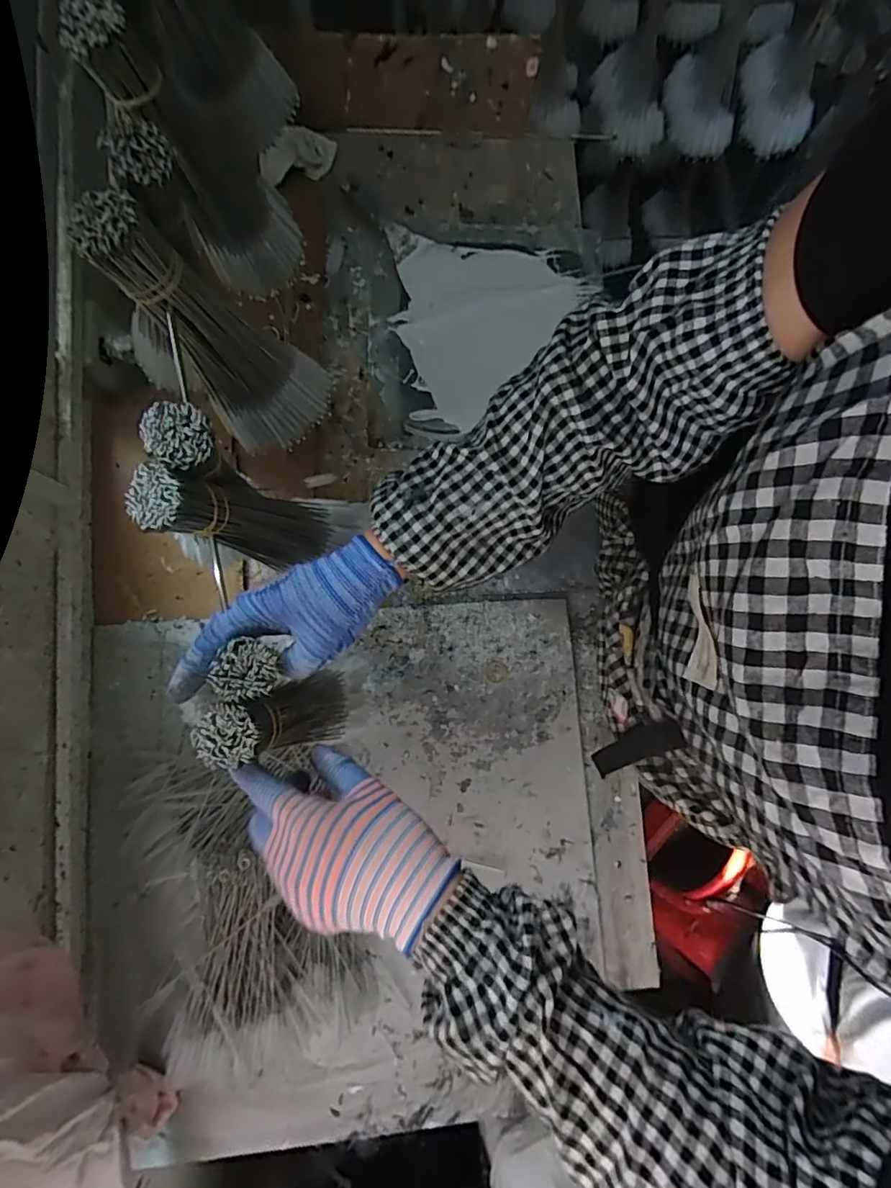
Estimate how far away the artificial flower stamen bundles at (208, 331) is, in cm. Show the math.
Edges: (71, 213), (310, 430)
Real size ≈ 26.7 cm
Size in pixels = √((310 - 71)² + (430 - 213)²) = 323 px
Focal length ≈ 540 px
Depth = focal length · real size / size in pixels = 540 · 26.7 / 323 = 44.6 cm
